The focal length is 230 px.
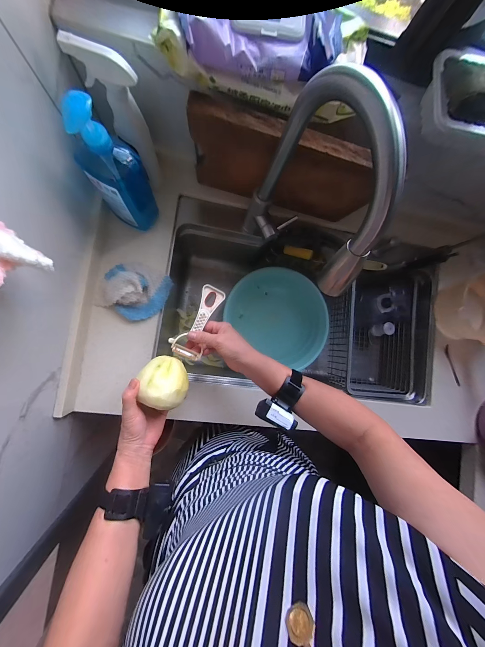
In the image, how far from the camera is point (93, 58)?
0.320 meters

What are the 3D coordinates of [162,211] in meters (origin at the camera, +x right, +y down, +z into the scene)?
(-0.192, -0.267, 0.560)

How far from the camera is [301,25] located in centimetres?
30.6

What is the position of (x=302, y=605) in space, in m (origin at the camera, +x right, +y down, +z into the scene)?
(0.048, 0.225, 0.187)

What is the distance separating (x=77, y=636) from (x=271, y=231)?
2.207 feet

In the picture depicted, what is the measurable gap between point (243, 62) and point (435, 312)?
0.765 metres

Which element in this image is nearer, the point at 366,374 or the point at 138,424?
the point at 138,424

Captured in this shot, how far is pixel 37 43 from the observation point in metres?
0.316

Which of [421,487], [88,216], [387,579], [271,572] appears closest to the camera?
[387,579]

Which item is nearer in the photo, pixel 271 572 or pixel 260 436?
pixel 271 572

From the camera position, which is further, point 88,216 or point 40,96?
point 88,216

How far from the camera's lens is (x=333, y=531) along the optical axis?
0.709 ft

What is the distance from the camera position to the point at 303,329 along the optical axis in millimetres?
772

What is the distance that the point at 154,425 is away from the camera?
41.3 centimetres

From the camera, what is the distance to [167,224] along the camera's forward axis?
565mm

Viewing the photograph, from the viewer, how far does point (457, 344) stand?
0.648 meters

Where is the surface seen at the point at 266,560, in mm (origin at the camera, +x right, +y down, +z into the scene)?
(22, 216, 214)

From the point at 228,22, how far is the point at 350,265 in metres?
0.344

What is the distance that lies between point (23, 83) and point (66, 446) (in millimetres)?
640

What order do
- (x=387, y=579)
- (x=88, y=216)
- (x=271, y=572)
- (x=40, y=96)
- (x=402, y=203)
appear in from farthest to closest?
(x=402, y=203)
(x=88, y=216)
(x=40, y=96)
(x=271, y=572)
(x=387, y=579)

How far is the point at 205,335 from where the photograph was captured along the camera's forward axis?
42.9 cm

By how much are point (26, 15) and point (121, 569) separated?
2.351 feet

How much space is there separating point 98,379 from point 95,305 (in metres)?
0.167
